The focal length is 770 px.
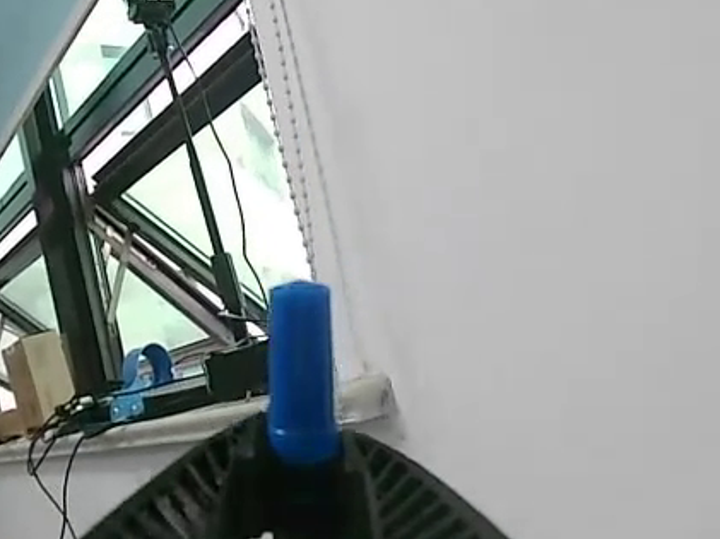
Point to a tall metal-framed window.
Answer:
(161, 214)

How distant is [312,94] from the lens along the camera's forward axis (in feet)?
2.082

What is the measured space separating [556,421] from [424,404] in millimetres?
117

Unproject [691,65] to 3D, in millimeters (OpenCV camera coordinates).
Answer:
(178, -109, 417)

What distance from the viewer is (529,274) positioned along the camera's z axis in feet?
1.688

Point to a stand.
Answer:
(141, 0)

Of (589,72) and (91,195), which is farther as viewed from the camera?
(91,195)

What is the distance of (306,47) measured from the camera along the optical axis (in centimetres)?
63.0

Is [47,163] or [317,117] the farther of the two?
[47,163]

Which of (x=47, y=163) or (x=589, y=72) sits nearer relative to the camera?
(x=589, y=72)

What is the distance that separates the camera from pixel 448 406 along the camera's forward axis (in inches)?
22.94

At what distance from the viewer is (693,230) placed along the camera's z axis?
1.414 feet

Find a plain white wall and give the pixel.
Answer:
[616,214]

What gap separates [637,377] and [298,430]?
39.4 cm

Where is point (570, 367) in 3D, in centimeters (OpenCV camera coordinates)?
(13.7, 6.4, 50.2)

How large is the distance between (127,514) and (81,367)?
1.166 m

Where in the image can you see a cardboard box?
(38, 370)

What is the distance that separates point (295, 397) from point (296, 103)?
0.551m

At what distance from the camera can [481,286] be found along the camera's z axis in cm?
54.6

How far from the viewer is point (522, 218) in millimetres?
511

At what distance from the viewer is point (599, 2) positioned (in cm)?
44.9
